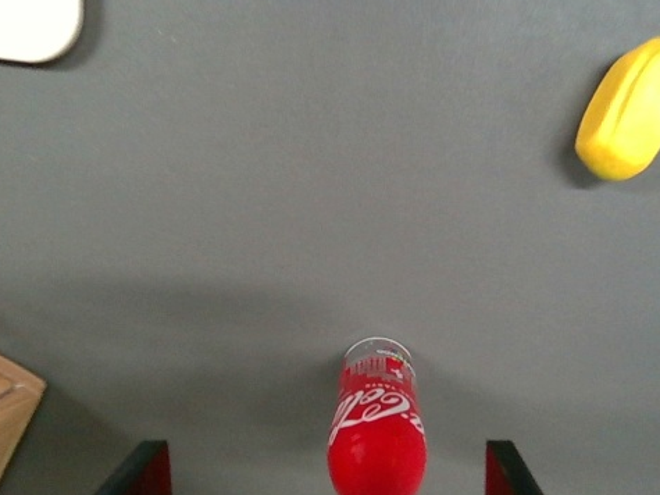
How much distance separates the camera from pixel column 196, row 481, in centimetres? It's 40.9 centimetres away.
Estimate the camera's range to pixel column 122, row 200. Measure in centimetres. 37.0 centimetres or so.
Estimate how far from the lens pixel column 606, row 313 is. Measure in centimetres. That's 35.9 centimetres.
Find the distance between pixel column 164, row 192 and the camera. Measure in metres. Its depth is about 0.366 metres.
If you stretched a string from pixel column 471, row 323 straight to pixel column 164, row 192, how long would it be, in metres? Somewhere around 0.228 metres.
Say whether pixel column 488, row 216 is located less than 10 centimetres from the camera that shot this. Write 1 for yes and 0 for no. 0
